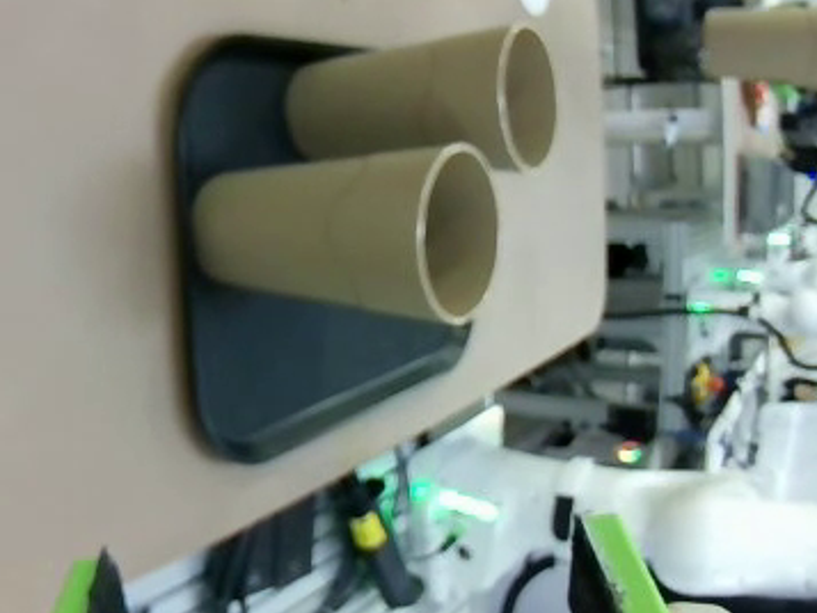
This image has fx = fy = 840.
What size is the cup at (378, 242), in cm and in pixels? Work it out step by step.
Actual size ~ 16.5 cm
Edge pixels: (199, 262), (497, 229)
Size in the image = sqrt((497 - 199)**2 + (262 - 229)**2) = 300 px
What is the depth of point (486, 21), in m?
0.763
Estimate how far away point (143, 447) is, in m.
0.451
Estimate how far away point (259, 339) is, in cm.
52.0
